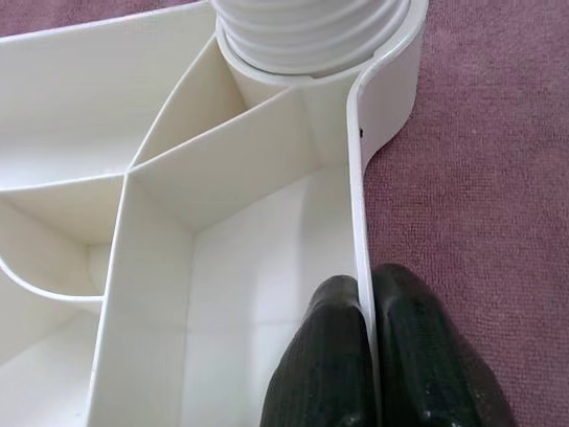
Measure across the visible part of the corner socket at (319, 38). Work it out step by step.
Actual size ~ 4.8 cm
Edges: (226, 38), (387, 38)
Apparent size = 387 - 226 = 161 px
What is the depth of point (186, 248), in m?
0.159
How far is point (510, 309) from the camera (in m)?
0.123
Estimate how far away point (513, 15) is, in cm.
17.2
